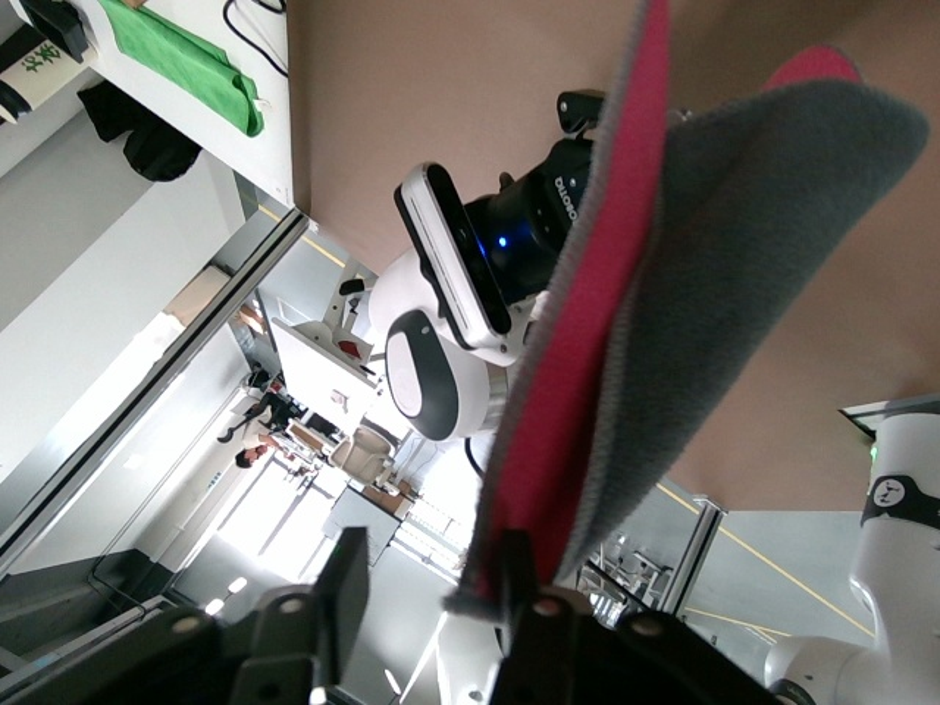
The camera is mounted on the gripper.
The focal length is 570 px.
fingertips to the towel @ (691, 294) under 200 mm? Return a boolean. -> true
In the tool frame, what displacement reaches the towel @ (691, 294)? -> 75 mm to the right, 77 mm up, 11 mm forward
